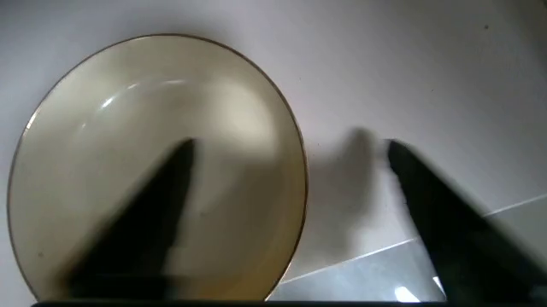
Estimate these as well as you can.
Can you measure the surface at (107, 188) to the surface at (179, 126)? Answer in inches. Digits only.
2.3

In three-dimensional space, how far apart are the surface at (142, 133) and the surface at (168, 124)? Answer in inches. Digits only.
0.7

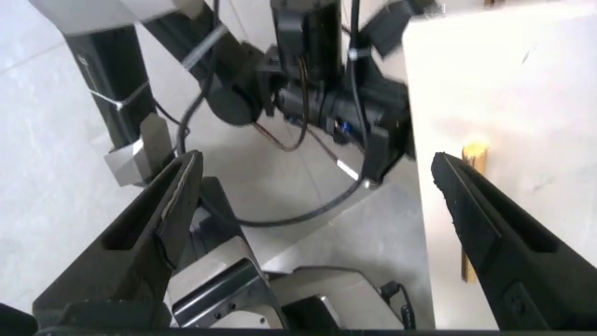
Can you measure the surface at (313, 63) to the surface at (330, 238)? Answer in inches. Digits only.
34.5

In three-dimensional space, how far apart are the surface at (294, 34) and the surface at (327, 89)? Answer in inches. Digits only.
2.2

